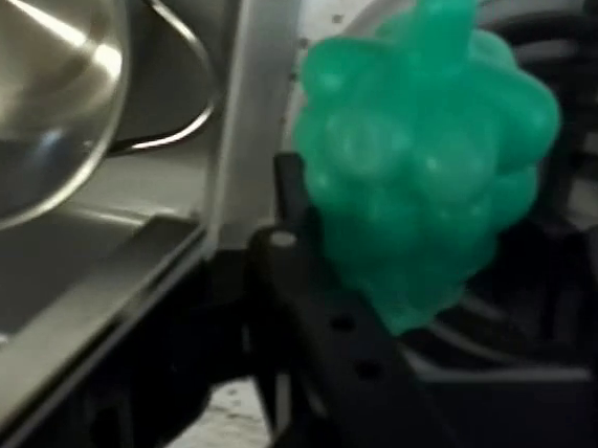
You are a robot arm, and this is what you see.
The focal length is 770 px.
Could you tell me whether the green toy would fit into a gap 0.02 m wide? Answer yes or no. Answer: no
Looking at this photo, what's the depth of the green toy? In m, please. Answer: approximately 0.126 m
